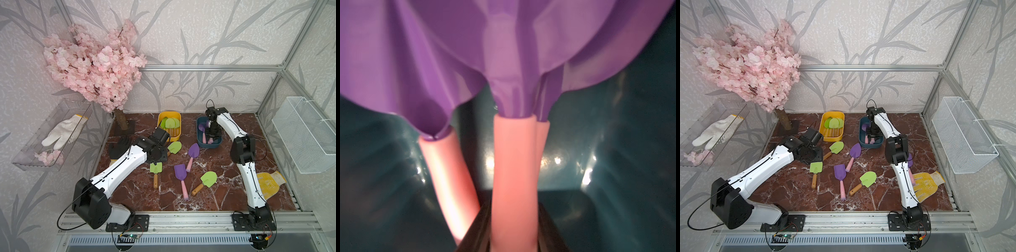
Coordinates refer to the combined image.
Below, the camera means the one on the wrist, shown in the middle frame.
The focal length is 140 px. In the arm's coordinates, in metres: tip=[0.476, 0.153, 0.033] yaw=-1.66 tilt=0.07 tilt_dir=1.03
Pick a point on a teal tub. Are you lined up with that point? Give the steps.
Teal tub: at (642, 152)
Where the gripper would land: (514, 184)
Gap right in the picture ~ 0.071 m
Gap up in the picture ~ 0.041 m
Picture right, in the arm's axes = (cos(yaw), sin(yaw)) = (cos(-1.66), sin(-1.66)) = (-0.089, -0.996)
Picture up, in the arm's axes = (-sin(yaw), cos(yaw)) = (0.996, -0.089)
Move = gap right * picture right + gap up * picture up = 0.071 * (-0.089, -0.996) + 0.041 * (0.996, -0.089) = (0.035, -0.074) m
New position = tip + move = (0.476, 0.153) + (0.035, -0.074) = (0.511, 0.079) m
Distance to move = sqrt(0.035**2 + (-0.074)**2) = 0.082 m
Lined up (within 0.02 m)? 0.082 >= 0.02, so no
